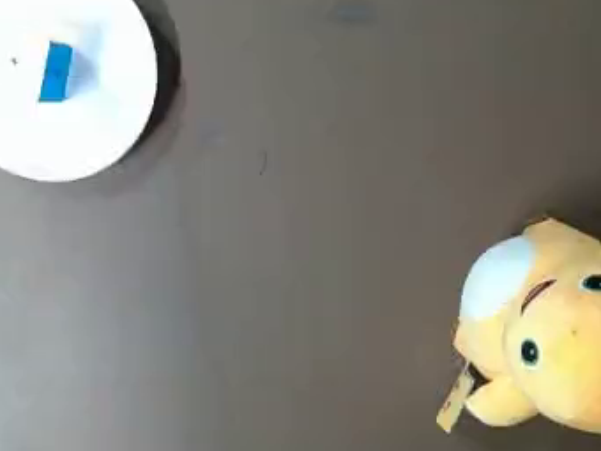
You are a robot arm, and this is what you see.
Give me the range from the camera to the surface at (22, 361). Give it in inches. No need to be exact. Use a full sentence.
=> The depth of the surface at (22, 361) is 25 in.
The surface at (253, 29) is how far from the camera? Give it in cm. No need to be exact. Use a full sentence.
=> The camera is separated from the surface at (253, 29) by 60 cm.
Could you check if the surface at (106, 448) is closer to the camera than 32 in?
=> yep
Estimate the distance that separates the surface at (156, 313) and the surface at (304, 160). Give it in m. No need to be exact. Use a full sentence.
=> The distance of the surface at (156, 313) from the surface at (304, 160) is about 0.20 m.
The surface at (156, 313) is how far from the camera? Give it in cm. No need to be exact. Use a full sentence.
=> The distance from the camera to the surface at (156, 313) is 63 cm.
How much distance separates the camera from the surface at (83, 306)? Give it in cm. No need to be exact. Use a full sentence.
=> The camera sees the surface at (83, 306) at a depth of 63 cm.
